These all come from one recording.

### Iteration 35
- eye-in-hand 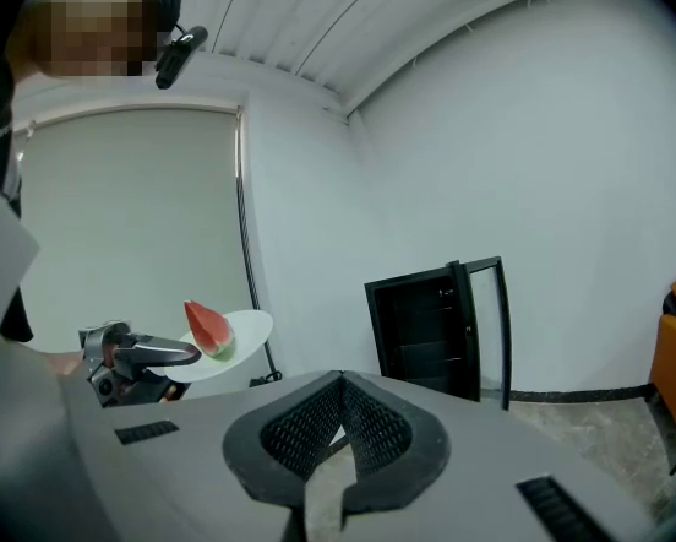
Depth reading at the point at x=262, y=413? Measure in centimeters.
5.8 cm, roughly.
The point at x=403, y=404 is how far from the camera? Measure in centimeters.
It's 6.5 cm away.
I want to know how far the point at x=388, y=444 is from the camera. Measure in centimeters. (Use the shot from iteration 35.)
Depth: 5.8 cm.
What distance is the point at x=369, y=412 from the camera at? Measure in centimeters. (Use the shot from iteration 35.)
Approximately 7.2 cm.

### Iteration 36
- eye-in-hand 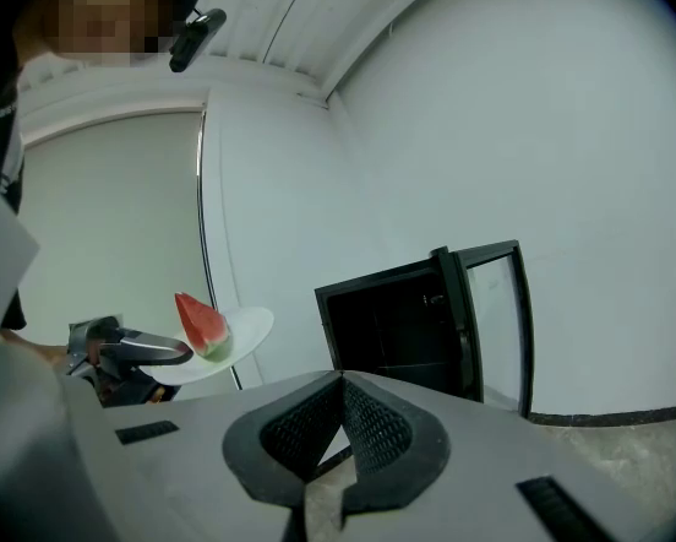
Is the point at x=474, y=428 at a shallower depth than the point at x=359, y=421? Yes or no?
yes
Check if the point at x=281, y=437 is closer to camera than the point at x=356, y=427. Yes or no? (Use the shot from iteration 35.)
yes
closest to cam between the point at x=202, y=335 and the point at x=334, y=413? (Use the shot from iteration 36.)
The point at x=334, y=413 is closer.
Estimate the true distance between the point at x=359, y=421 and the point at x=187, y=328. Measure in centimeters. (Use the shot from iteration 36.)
~21.0 cm
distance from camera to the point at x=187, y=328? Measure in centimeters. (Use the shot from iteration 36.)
The point at x=187, y=328 sits about 17.5 cm away.
